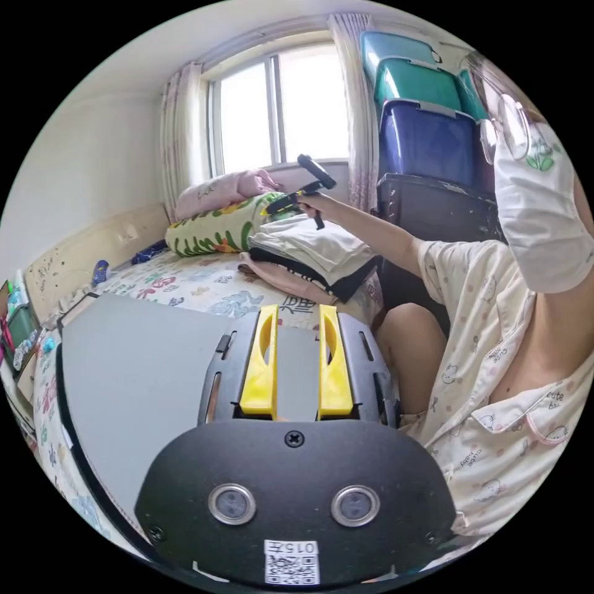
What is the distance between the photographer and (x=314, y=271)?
75.0cm

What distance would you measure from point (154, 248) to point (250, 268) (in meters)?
2.576

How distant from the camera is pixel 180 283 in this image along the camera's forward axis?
40.36 inches

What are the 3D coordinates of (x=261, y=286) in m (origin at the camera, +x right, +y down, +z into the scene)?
(-0.197, -0.095, 0.886)

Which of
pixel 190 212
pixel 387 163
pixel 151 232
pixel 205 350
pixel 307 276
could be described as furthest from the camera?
pixel 151 232

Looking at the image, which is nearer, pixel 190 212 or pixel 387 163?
pixel 387 163

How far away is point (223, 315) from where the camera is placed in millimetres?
681

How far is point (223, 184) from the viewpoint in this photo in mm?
1341

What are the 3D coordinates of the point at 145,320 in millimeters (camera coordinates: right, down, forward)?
(-779, 80, 670)

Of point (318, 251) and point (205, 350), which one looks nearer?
point (205, 350)

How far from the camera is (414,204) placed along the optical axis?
0.801 metres

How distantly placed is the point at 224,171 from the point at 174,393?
315.5cm

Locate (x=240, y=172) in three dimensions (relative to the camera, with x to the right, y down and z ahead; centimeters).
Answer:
(-54.7, -121.6, 128.7)

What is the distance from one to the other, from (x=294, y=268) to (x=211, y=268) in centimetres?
77.1

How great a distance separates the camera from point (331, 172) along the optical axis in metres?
1.576

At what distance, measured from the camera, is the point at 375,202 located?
4.540 feet

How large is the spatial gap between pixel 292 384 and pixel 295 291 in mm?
449

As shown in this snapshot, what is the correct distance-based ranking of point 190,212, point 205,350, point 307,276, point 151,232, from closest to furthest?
point 205,350, point 307,276, point 190,212, point 151,232

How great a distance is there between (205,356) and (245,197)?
1.465 metres

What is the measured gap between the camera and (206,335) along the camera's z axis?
0.575 metres

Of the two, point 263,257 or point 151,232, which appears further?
point 151,232

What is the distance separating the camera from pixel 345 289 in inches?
27.74

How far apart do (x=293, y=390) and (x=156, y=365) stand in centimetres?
47.3
